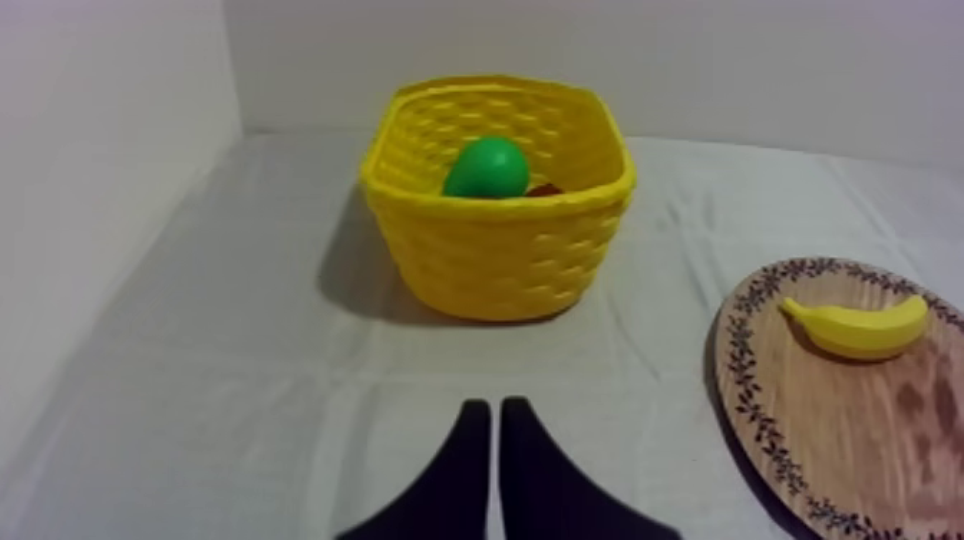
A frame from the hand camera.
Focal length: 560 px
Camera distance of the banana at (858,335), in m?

0.334 m

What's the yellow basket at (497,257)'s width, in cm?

16.4 cm

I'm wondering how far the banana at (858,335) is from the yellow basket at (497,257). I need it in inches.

10.6 in

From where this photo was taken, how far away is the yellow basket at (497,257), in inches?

13.5 in

